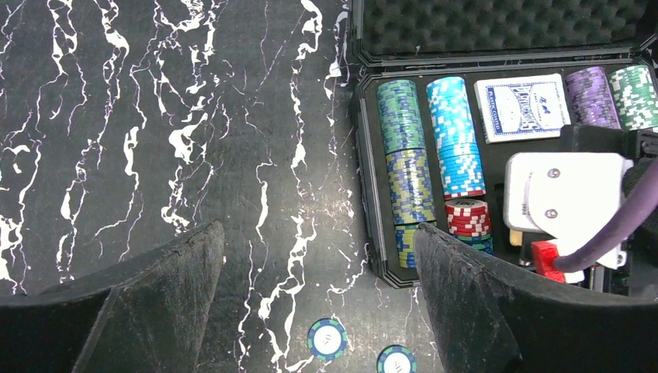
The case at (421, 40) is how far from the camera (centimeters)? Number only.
34.2
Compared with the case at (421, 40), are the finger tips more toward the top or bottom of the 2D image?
bottom
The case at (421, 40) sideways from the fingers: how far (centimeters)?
10.4 to the right
